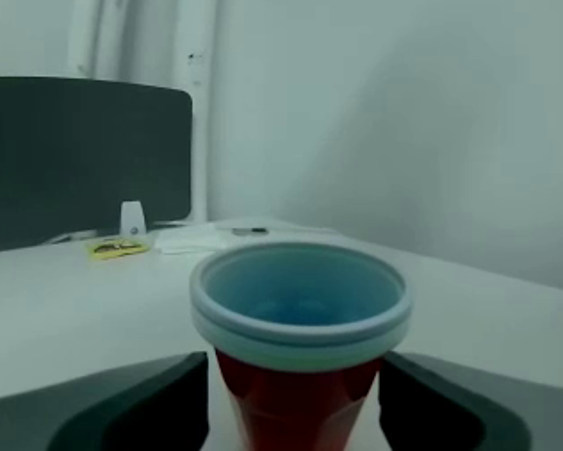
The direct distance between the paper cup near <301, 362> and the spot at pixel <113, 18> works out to 612 millimetres.
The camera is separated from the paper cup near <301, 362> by 61 millimetres.
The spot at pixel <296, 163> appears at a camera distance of 632 millimetres.
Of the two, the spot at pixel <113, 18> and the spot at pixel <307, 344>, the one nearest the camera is the spot at pixel <307, 344>.
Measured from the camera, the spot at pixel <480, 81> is 344 millimetres away.
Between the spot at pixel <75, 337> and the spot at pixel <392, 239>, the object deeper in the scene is the spot at pixel <392, 239>.
